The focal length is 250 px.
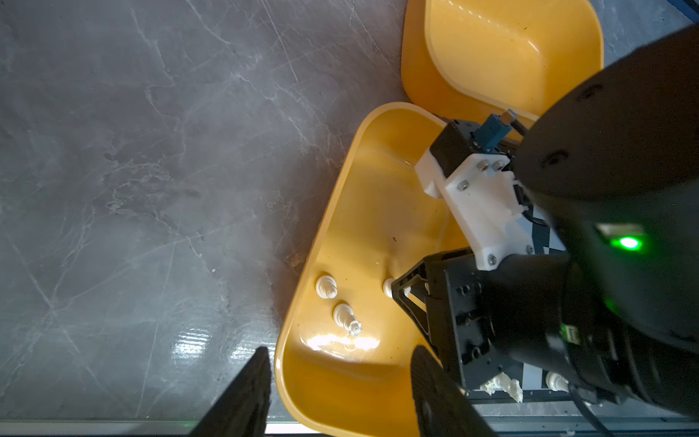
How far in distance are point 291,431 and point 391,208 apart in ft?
0.72

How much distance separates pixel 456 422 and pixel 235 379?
0.201ft

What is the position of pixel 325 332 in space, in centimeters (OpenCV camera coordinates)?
(-2.4, 10.2, 24.3)

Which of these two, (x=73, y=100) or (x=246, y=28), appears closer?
(x=73, y=100)

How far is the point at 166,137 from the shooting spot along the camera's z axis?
21.0 centimetres

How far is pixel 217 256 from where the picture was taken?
21.8 centimetres

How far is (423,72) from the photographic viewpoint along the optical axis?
0.24m

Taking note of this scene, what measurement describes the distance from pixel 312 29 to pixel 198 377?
322mm

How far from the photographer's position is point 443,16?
0.31 metres

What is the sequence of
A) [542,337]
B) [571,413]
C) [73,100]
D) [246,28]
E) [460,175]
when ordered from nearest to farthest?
[542,337] < [460,175] < [73,100] < [246,28] < [571,413]

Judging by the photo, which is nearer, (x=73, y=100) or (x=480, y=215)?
(x=480, y=215)

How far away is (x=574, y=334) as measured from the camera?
0.11 metres

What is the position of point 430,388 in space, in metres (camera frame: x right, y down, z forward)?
(0.024, 0.048, 0.077)

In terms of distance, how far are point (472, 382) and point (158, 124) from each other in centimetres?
28.3

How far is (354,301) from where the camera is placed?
25.4 cm

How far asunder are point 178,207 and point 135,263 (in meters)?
0.05

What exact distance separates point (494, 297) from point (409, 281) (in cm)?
7.2

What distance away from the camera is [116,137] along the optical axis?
198 millimetres

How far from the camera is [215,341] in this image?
0.21m

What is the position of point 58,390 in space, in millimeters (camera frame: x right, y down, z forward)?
(-212, 118, 180)

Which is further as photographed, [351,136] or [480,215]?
[351,136]

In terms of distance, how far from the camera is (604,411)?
14.84 inches

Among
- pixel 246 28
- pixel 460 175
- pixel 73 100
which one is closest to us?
pixel 460 175
